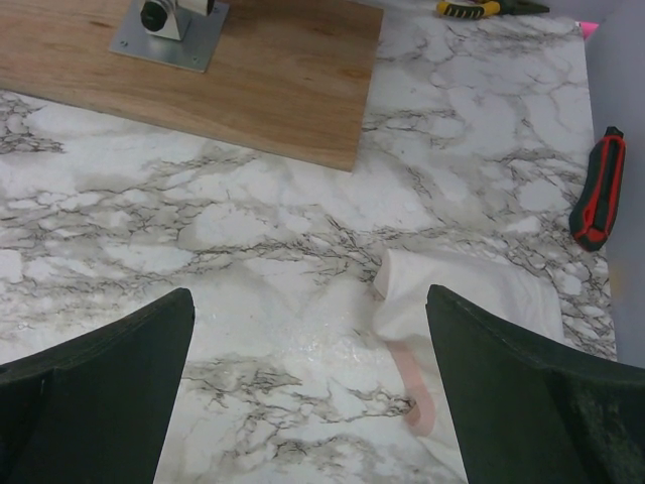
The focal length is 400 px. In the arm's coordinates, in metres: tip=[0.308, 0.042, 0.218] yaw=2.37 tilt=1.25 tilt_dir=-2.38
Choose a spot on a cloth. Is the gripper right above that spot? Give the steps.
Cloth: pixel (507, 291)
Where the gripper would land: (288, 354)
Offset right in the image ≈ 0.177 m
Offset up in the image ≈ 0.046 m
Image right, in the arm's axes = (cos(yaw), sin(yaw)) = (cos(2.37), sin(2.37)) = (-0.717, 0.697)
Image up, in the arm's axes = (-sin(yaw), cos(yaw)) = (-0.697, -0.717)
Move = offset right × image right + offset up × image up = 0.177 × (-0.717, 0.697) + 0.046 × (-0.697, -0.717) = (-0.159, 0.090) m
Goal = tip + move = (0.308, 0.042) + (-0.159, 0.090) = (0.149, 0.132) m
Length of the move = √((-0.159)² + 0.090²) = 0.183 m
Lined up (within 0.02 m)? 0.183 ≥ 0.02, so no
